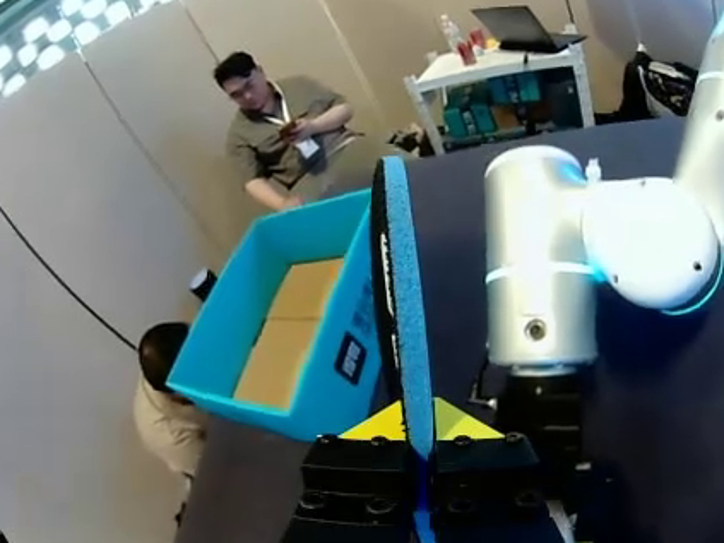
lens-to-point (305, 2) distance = 1.88 metres.
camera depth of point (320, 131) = 1.50 metres.
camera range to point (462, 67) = 1.34 metres.
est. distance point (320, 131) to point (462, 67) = 0.68 metres.
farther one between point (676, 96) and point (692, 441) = Point (676, 96).
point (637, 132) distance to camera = 0.54 metres.
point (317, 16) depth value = 1.96 metres.
